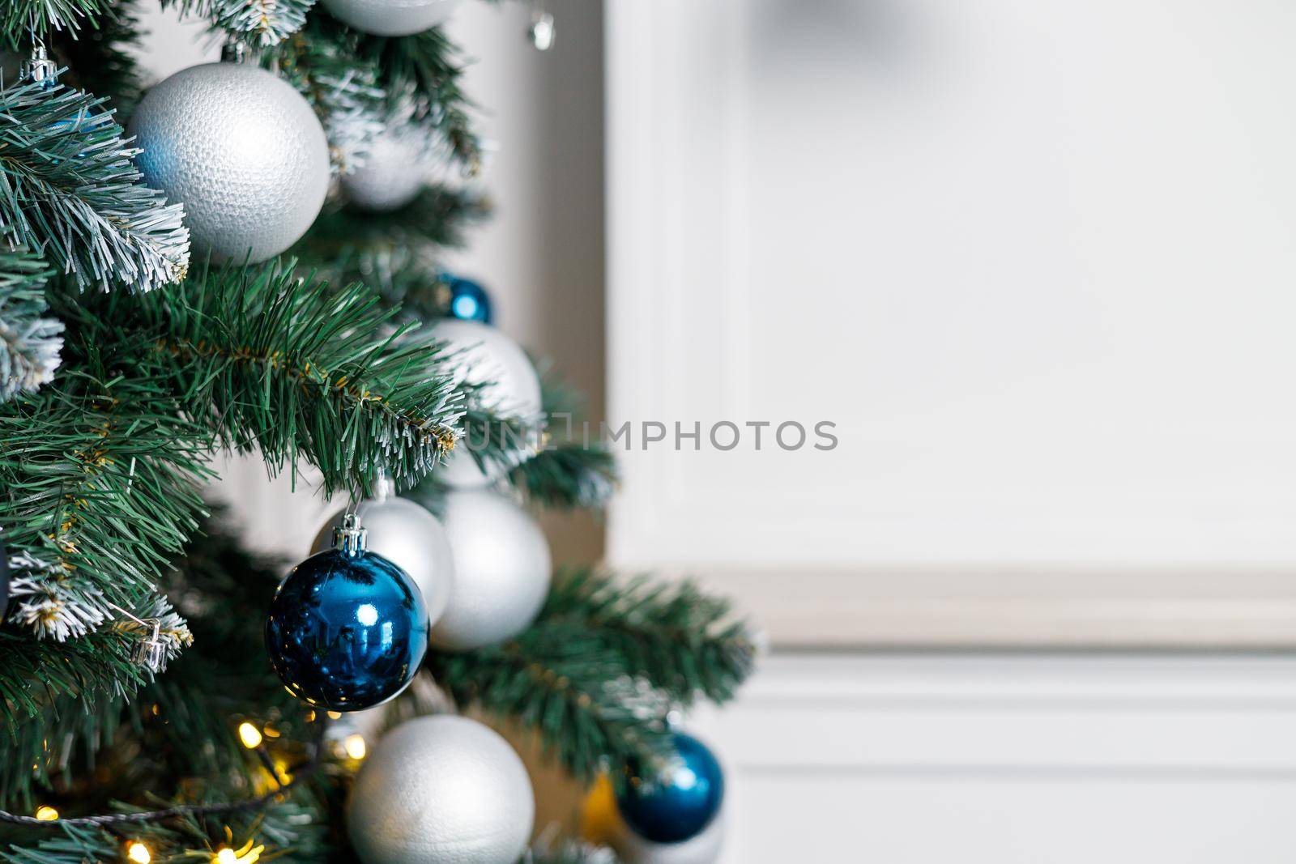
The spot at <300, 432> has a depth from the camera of 51.7 cm.
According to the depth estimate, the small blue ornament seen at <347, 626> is 51.1 cm from the camera.
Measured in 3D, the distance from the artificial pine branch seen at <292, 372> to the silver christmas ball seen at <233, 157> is 9.0 cm.
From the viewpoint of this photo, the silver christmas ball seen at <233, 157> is 53.1 cm away.
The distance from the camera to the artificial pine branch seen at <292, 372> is 51.2 cm.
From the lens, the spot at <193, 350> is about 53.6 cm away.
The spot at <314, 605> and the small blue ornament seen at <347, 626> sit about 1.5 cm from each other.
